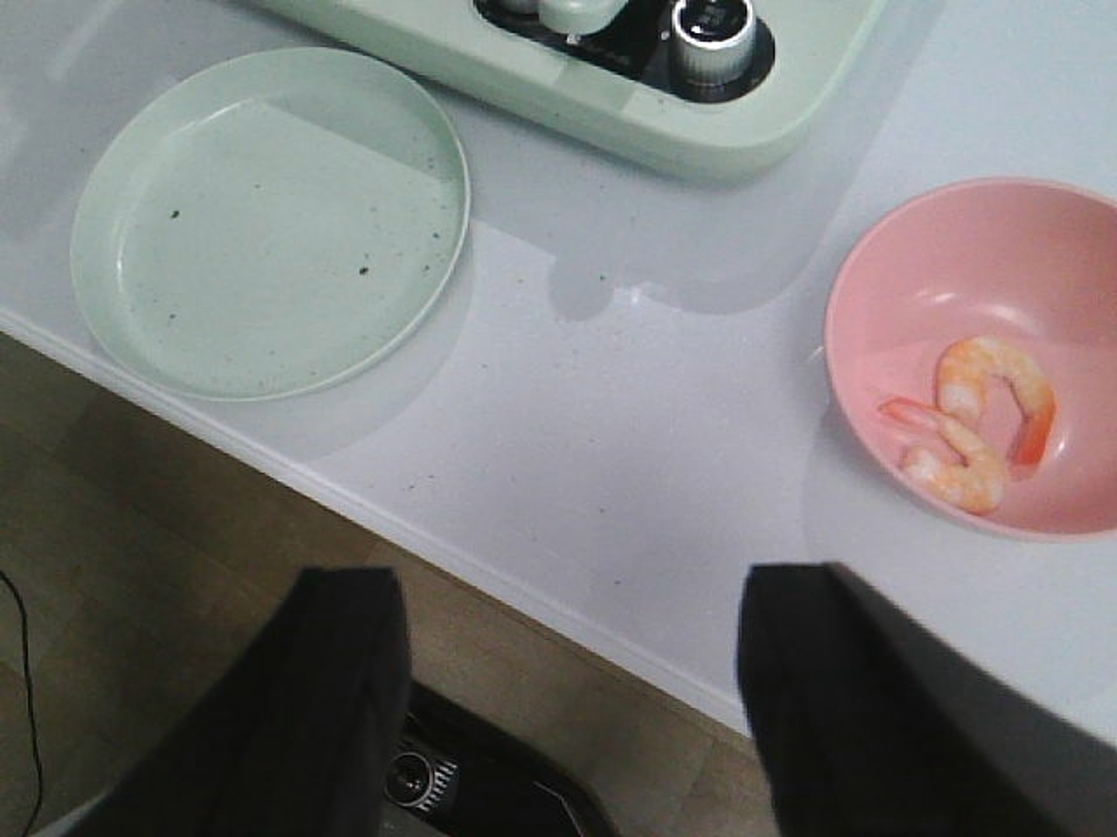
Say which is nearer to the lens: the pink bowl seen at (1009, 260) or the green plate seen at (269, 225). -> The pink bowl.
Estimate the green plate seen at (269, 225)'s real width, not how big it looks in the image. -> About 18.4 cm, judging by the image.
